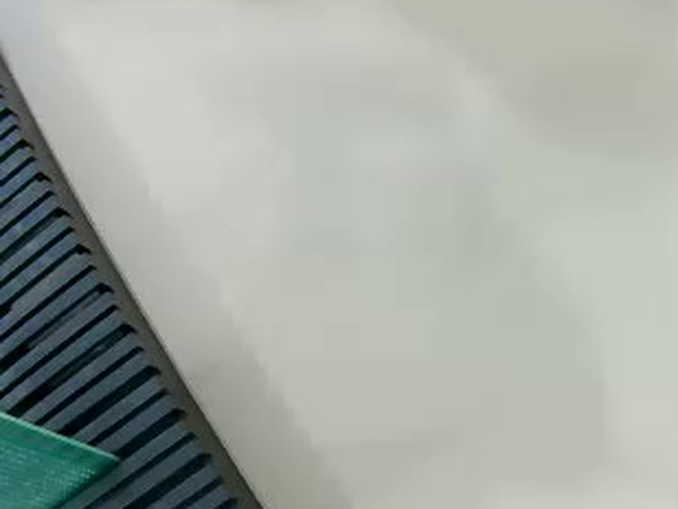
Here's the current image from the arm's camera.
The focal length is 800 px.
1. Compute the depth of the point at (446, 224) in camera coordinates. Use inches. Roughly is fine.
10
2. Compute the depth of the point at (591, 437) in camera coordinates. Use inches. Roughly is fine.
9
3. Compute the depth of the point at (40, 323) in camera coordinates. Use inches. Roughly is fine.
10
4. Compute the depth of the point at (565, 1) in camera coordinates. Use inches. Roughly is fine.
10
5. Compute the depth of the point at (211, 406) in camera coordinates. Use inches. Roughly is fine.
10
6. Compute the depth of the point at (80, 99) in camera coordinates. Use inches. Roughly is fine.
11
